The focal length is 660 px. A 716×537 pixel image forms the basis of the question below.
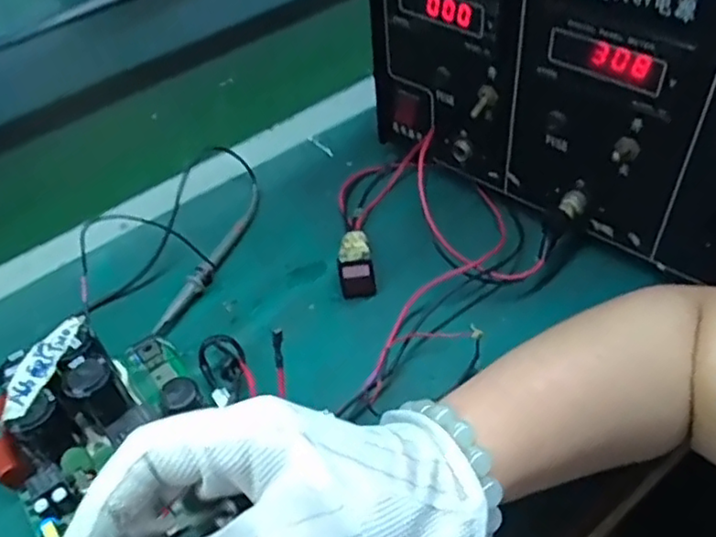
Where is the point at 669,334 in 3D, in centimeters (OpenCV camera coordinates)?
(15.9, 3.4, 33.7)

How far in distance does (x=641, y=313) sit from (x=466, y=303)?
14.6 cm

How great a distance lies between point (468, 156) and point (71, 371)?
12.85 inches

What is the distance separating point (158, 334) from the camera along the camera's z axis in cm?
46.9

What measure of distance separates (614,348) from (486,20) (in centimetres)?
23.1

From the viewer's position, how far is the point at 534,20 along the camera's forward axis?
0.410m

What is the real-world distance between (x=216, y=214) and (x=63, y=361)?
18.4 centimetres

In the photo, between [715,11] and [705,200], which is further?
[705,200]

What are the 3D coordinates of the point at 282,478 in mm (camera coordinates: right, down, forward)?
(-26, 71, 223)

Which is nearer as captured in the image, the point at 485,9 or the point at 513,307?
the point at 485,9

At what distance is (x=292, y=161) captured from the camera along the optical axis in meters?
0.587

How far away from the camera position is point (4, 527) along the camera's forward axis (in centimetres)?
38.8

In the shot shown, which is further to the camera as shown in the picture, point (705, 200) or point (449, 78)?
point (449, 78)

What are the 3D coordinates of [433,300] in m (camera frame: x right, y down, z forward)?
(0.055, 0.023, 0.479)

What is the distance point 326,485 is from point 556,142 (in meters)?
0.320

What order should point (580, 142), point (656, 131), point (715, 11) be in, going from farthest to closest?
1. point (580, 142)
2. point (656, 131)
3. point (715, 11)

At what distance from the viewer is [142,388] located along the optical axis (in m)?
0.443

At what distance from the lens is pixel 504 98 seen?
46.7cm

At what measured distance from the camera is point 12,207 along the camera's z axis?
28.92 inches

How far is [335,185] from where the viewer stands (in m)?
0.568

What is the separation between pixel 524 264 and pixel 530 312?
0.170ft

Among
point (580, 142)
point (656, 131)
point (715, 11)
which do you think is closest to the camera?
point (715, 11)

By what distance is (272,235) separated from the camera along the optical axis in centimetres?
53.5
